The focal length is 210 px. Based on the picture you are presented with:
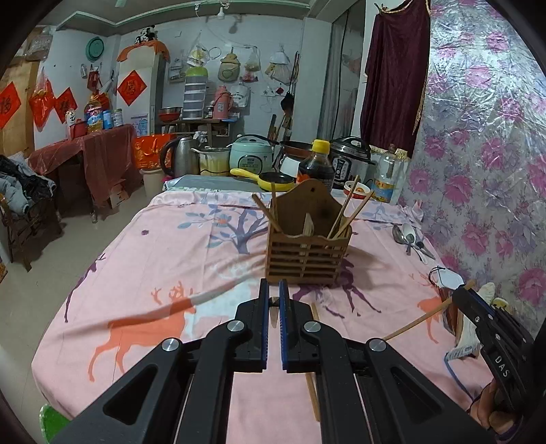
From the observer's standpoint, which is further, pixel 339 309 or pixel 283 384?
pixel 339 309

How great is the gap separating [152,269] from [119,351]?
0.197m

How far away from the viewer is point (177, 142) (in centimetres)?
91.5

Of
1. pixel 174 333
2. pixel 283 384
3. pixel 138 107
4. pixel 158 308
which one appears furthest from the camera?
pixel 138 107

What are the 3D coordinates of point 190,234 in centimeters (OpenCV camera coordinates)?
(-21.4, 0.5, 50.9)

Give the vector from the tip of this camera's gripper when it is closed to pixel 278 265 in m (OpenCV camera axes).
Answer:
(0.008, 0.025, 0.250)

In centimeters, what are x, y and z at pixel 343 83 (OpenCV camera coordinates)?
(80.5, -173.4, 189.3)

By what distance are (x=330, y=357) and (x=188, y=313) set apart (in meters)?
0.316

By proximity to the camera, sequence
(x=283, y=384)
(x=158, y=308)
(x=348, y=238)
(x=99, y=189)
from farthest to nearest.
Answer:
(x=99, y=189) → (x=348, y=238) → (x=158, y=308) → (x=283, y=384)

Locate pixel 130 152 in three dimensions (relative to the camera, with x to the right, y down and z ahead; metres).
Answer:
(-1.428, -0.794, 1.618)

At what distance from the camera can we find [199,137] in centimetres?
185.8

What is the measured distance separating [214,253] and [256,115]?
7.461ft

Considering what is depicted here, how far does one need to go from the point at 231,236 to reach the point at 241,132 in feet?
7.161

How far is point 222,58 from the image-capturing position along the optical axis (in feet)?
5.766

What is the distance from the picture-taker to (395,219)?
0.732 m

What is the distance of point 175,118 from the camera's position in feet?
5.796

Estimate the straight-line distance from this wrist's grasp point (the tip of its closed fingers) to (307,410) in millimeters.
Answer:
217

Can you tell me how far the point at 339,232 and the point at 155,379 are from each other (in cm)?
35.7

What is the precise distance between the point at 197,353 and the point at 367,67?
1.465m

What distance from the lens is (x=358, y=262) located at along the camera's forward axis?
0.484 meters

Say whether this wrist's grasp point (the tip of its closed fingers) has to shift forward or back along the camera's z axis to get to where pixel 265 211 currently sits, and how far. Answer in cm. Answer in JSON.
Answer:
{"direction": "forward", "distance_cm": 17.5}

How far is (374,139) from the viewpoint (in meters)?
1.017

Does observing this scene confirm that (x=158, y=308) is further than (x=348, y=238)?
No

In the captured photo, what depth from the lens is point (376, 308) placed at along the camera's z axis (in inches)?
14.38

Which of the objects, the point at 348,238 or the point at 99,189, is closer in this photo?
the point at 348,238

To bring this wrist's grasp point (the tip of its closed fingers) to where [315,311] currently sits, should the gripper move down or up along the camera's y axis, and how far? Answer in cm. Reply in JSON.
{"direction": "down", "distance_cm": 10.8}

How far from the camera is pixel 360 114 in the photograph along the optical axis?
106.1 centimetres
